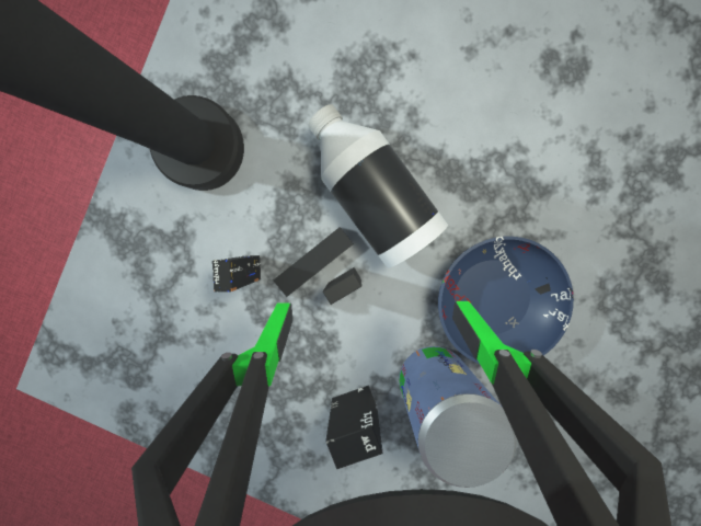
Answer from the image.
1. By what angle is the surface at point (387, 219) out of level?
19°.
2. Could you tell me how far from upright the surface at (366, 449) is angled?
90°.
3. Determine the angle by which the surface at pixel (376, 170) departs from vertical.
81°.
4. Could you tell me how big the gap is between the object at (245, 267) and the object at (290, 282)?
1.6 cm.
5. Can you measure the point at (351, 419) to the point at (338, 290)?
12.3 cm.
